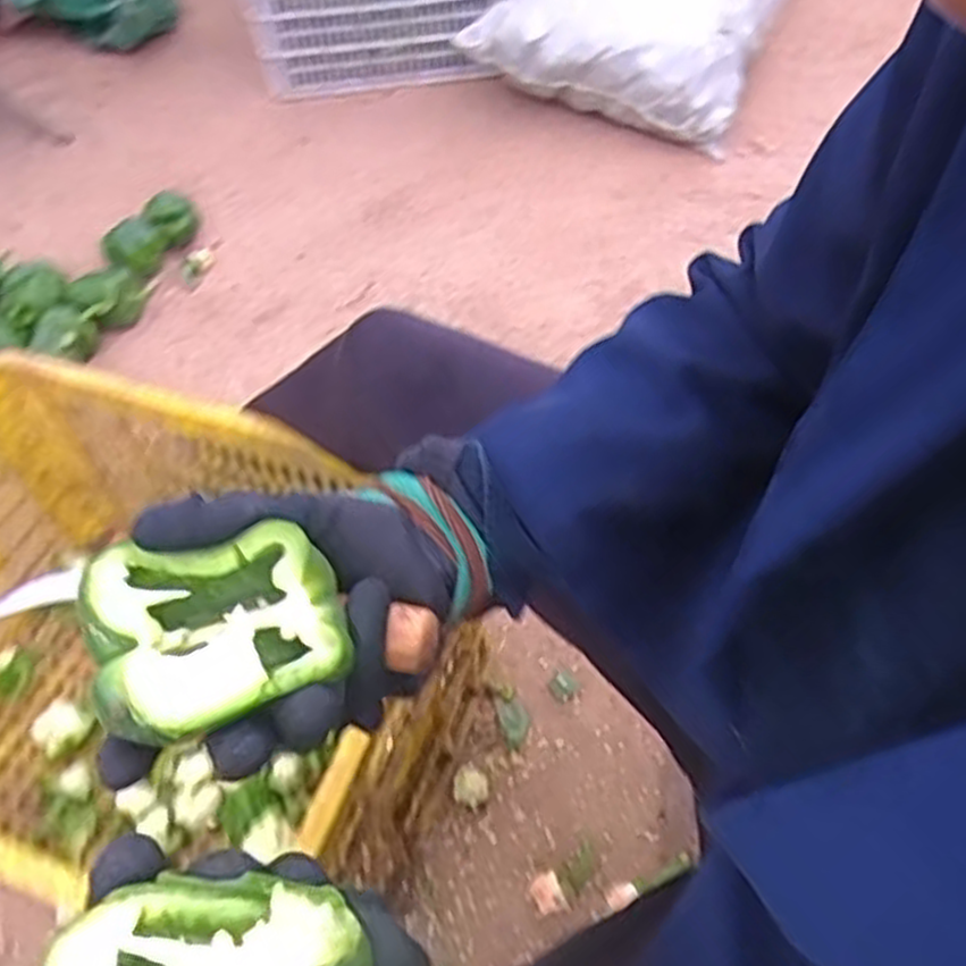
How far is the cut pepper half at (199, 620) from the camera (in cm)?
33.2
